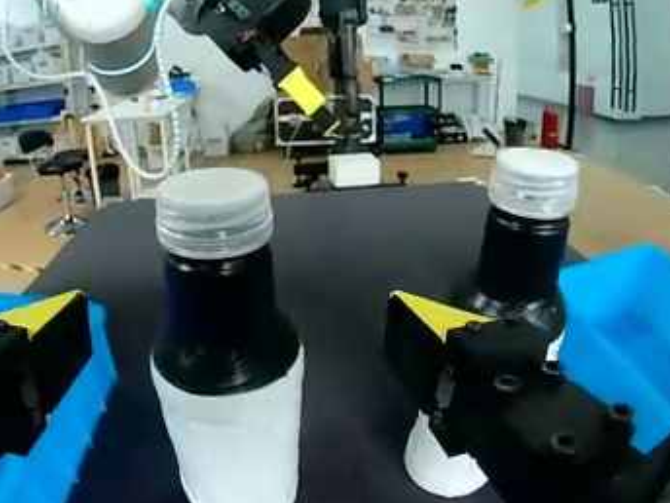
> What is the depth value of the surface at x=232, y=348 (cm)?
13.6 centimeters
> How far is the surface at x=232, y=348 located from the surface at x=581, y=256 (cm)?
49.5 centimeters
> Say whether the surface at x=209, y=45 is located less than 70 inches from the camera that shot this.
no
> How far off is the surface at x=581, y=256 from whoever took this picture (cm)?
47.6 centimeters
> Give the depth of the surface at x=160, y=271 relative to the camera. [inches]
17.7 inches
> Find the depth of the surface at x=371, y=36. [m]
4.025 meters
